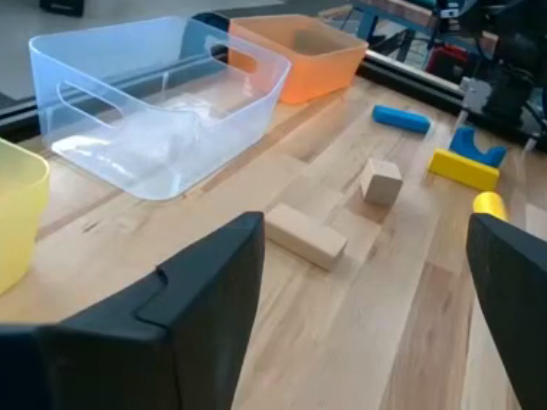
Which way should I push the pale block at (311, 239) to get it closer to the yellow block at (462, 170): right or left, from the camera's view? right
To help someone find the pale block at (311, 239), should I tell them to look right of the yellow block at (462, 170) in the image? no
In image coordinates where y increases downward, which object has the smaller y value: the yellow block at (462, 170) or the pale block at (311, 239)? the yellow block
